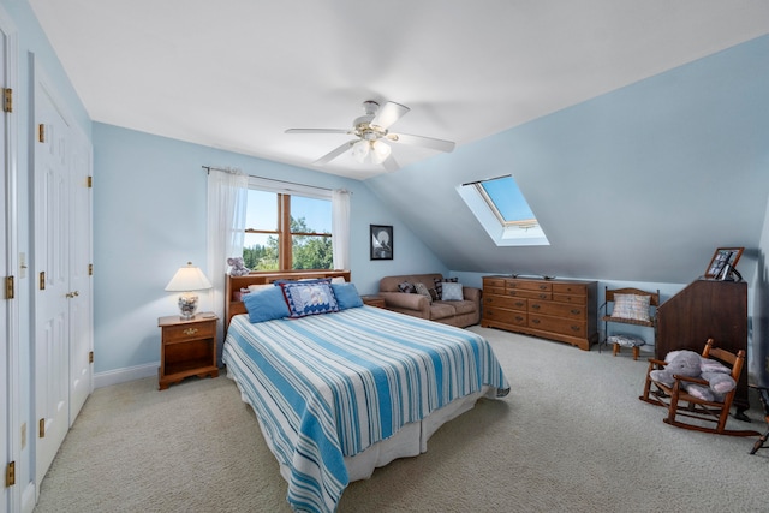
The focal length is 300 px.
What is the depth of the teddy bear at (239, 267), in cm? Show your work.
Opposite edges: (228, 271), (250, 271)
True size ≈ 25.5 cm
Apparent size = 250 - 228 = 22 px
Depth = focal length · true size / apparent size = 300 · 25.5 / 22 = 347.7 cm
